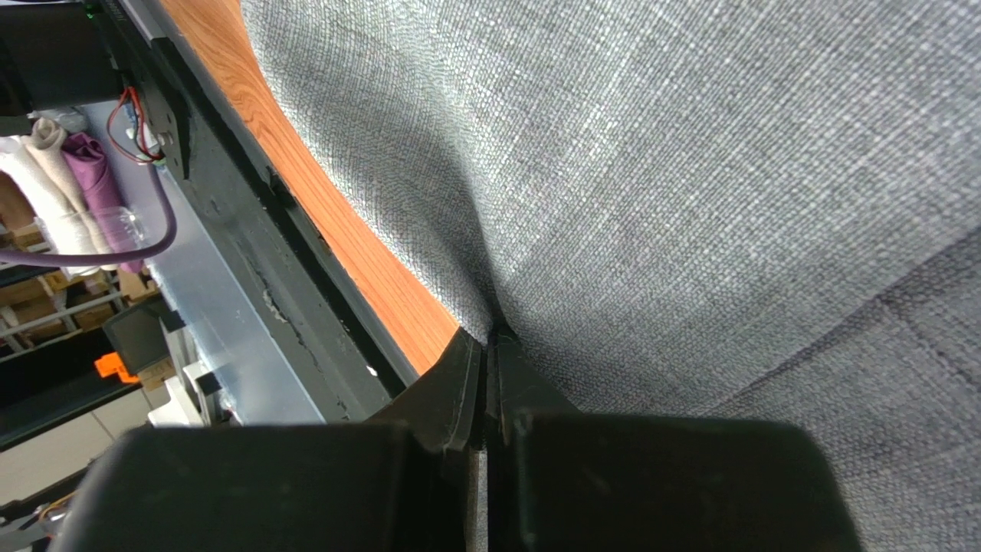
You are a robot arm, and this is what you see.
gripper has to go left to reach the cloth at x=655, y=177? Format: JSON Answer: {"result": false}
